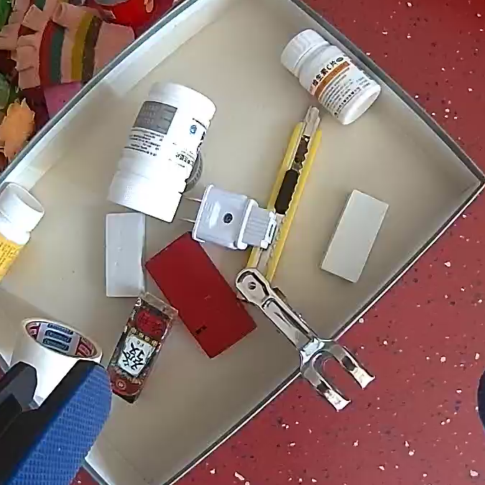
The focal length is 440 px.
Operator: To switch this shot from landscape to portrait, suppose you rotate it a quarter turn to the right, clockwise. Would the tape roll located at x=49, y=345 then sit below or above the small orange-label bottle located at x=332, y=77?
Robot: Above.
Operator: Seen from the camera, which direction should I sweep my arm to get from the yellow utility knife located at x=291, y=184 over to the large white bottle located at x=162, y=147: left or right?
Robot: Left.
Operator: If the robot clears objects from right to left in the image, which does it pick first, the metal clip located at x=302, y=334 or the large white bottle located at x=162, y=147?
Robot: The metal clip.
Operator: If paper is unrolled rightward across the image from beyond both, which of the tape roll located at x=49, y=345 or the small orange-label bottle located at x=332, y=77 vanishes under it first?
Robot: The tape roll.
